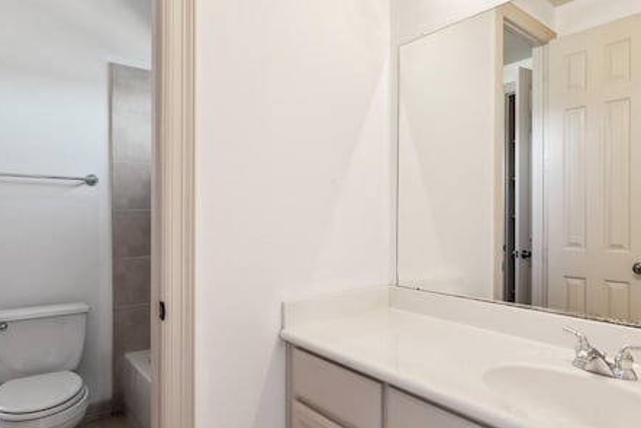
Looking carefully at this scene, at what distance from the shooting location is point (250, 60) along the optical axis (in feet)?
4.44

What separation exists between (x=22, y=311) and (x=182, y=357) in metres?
1.37

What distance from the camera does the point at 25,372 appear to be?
6.90ft

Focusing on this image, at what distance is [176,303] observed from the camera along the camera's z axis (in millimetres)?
1212

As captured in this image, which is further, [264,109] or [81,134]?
[81,134]

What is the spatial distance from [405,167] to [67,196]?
1779mm

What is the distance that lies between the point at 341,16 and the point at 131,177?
5.13ft

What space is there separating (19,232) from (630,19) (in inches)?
104

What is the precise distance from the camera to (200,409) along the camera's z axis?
126 cm

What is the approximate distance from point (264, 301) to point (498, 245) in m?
0.78

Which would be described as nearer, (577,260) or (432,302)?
(577,260)

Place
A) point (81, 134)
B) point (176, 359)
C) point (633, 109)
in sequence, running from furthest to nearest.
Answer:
point (81, 134) > point (176, 359) > point (633, 109)

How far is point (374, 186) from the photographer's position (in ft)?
5.45

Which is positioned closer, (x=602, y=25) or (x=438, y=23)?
(x=602, y=25)

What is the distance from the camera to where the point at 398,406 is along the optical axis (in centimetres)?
100

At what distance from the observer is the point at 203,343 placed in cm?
126

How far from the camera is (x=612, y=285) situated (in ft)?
3.55

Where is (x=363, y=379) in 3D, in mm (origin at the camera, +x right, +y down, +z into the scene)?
(113, 428, 1091)

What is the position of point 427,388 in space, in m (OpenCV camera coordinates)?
(0.23, 0.37, 0.89)

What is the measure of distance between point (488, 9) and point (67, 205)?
2.19 metres

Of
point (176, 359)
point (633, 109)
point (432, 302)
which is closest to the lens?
point (633, 109)

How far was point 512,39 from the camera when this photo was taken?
4.30 ft

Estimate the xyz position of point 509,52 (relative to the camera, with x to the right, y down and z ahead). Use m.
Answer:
(0.61, -0.52, 1.32)
